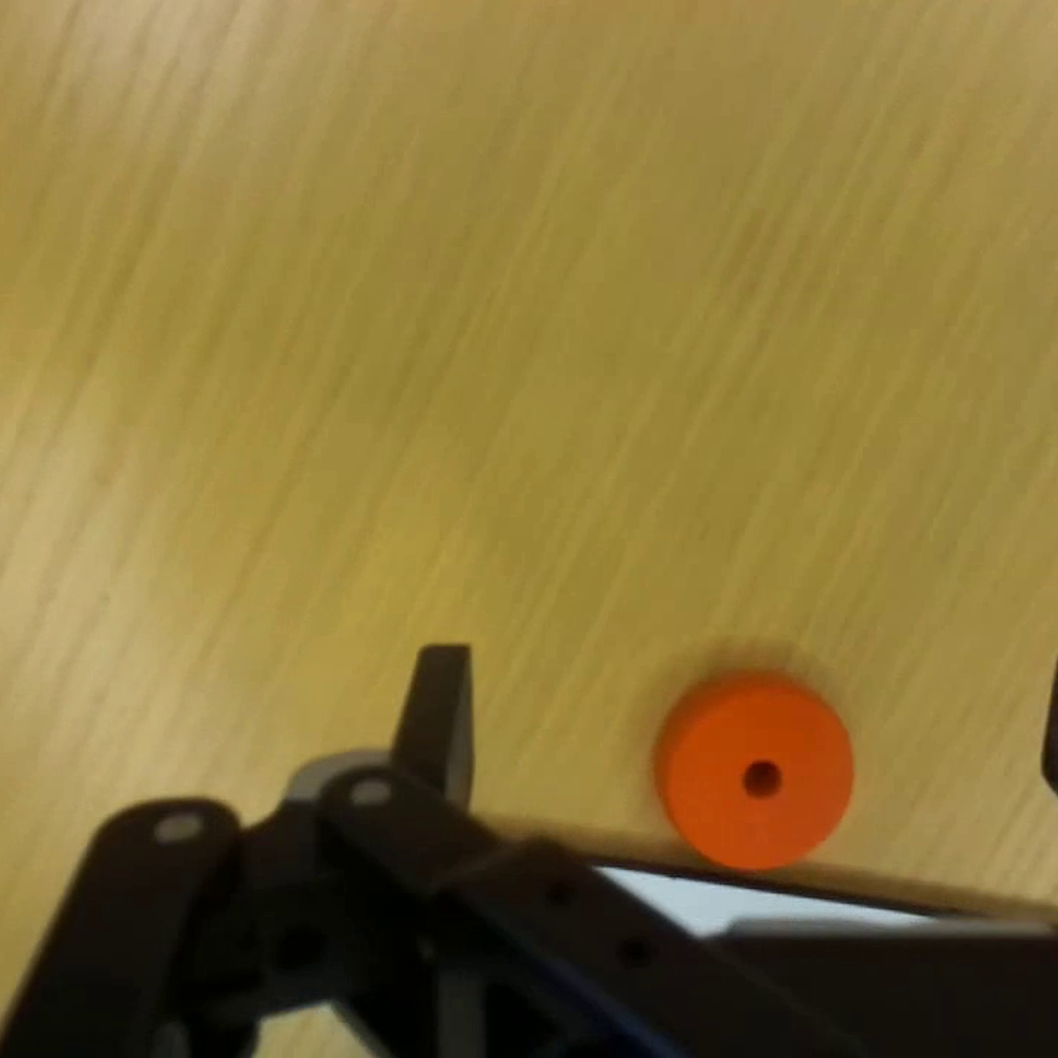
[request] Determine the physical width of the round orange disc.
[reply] About 37 mm.
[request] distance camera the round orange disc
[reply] About 200 mm.
